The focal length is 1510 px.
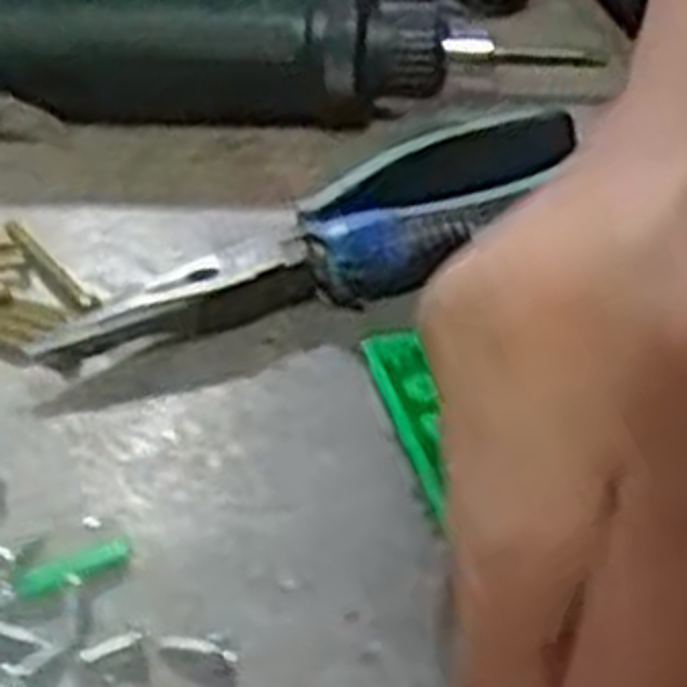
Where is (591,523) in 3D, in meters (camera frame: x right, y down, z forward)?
(0.027, 0.020, 0.171)

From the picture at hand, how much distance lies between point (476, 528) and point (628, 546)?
0.073 feet

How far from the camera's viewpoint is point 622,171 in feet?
0.652

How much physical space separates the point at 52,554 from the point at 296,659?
0.175 feet

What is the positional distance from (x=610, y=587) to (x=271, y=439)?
0.503 feet

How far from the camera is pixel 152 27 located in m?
0.437

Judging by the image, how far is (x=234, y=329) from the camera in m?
0.355

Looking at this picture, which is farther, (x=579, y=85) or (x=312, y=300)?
(x=579, y=85)

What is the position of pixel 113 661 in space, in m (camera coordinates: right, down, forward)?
(-0.040, 0.055, 0.263)

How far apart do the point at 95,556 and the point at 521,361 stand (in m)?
0.131

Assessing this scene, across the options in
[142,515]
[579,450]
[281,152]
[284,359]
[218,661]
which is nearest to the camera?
[579,450]

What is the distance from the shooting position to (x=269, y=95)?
0.445 metres

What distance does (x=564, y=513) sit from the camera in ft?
0.569

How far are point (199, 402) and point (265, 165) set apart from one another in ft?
0.412

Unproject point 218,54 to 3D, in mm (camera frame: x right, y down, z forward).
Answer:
(-37, -85, 438)

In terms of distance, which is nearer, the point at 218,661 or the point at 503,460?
the point at 503,460

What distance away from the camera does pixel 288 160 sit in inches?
17.06

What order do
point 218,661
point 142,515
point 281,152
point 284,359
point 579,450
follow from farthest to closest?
point 281,152
point 284,359
point 142,515
point 218,661
point 579,450

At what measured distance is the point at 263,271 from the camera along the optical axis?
354 mm

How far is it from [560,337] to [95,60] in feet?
0.975

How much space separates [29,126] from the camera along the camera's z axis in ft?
1.477

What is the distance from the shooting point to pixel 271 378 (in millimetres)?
334

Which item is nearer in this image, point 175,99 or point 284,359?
point 284,359
